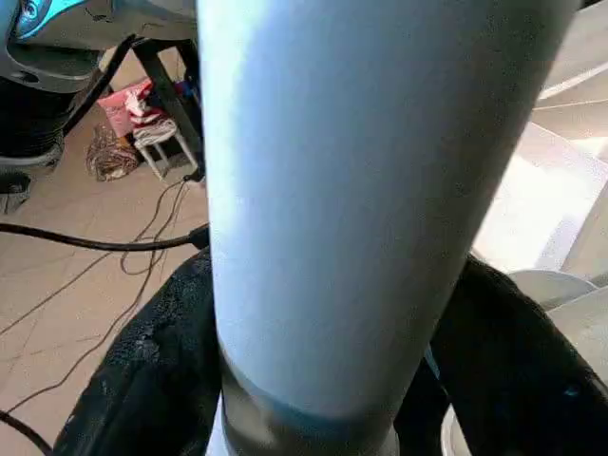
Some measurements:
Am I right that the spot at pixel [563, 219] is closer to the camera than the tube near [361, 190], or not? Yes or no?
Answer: No.
